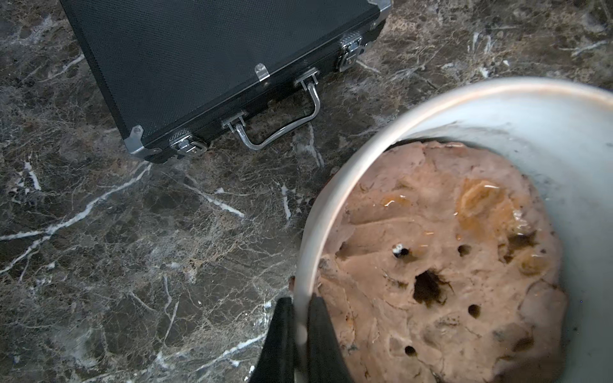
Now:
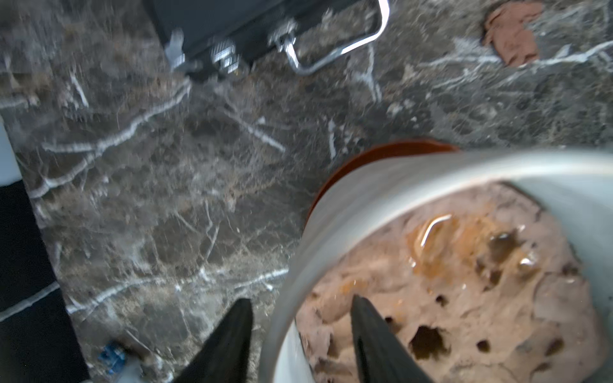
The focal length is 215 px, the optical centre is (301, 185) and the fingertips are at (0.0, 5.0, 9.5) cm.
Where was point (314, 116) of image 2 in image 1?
[268, 183]
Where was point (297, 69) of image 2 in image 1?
[250, 145]
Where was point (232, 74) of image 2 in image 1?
[190, 153]
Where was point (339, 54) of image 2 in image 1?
[285, 130]
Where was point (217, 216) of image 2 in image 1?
[176, 290]
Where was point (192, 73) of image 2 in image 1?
[151, 156]
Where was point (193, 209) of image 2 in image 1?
[150, 286]
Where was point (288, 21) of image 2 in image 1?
[237, 111]
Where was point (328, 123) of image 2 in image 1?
[281, 188]
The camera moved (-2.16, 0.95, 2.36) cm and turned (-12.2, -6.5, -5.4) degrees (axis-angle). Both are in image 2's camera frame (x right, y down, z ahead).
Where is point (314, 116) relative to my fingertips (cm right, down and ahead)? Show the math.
In image 1: (268, 183)
Lens distortion: small
Without the rotation = (268, 183) rotated by (12.2, 6.5, 5.4) degrees = (295, 135)
Disparity in x = 295 - 314 = -19 px
Pixels from centre = 295 - 301 = -6 px
Depth = (focal length * move right - pixels from centre * move ahead) / disparity = (215 * (-2.16) - (-6) * 2.36) / (-19) = (-464.4 - (-14.16)) / (-19) = -450.24 / (-19) = 23.7 cm
Right of the camera ~ 1.5 cm
Down from the camera ~ -7.1 cm
Offset = (right, down, depth) - fingertips = (1.5, -7.1, 23.7) - (0.0, 5.0, 9.5) = (1.5, -12.1, 14.2) cm
Would the fingertips close on that exact spot? no
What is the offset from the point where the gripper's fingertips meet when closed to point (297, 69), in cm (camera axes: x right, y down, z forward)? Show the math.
In image 1: (250, 145)
Lens distortion: small, but non-square pixels can throw off triangulation
Depth by eye ~ 21.9 cm
Right of the camera ~ -0.4 cm
Down from the camera ~ -11.1 cm
Offset = (right, down, depth) - fingertips = (-0.4, -11.1, 21.9) - (0.0, 5.0, 9.5) = (-0.4, -16.1, 12.4) cm
Would the fingertips close on that exact spot? no
